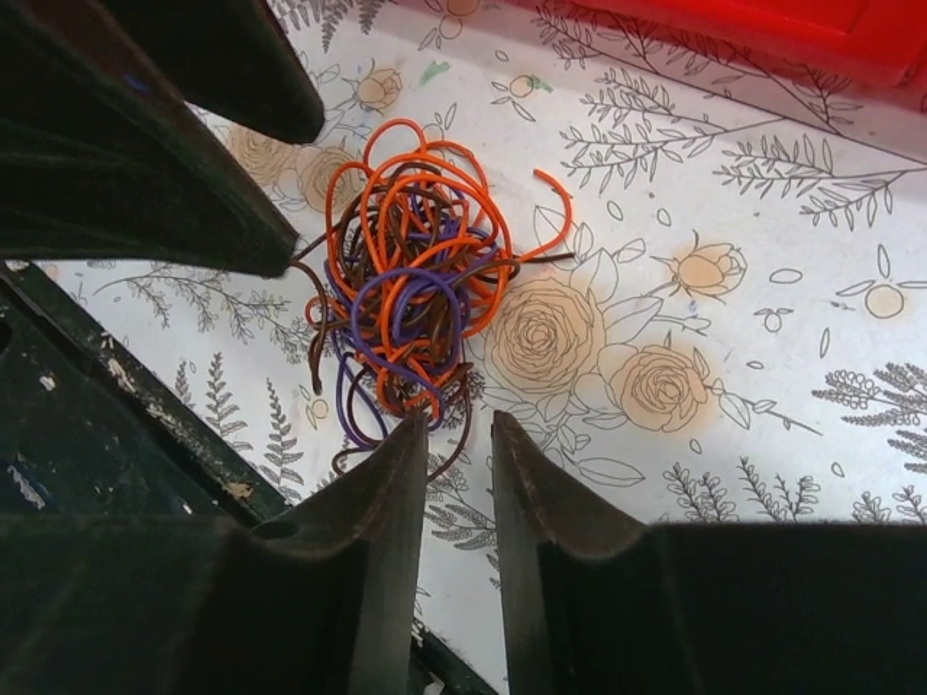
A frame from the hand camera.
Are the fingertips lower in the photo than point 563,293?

Yes.

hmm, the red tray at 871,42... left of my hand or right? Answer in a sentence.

To bring the tool in line with the red tray at 871,42, nudge it right.

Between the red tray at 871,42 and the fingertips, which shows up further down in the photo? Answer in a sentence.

The fingertips are further down in the photo.

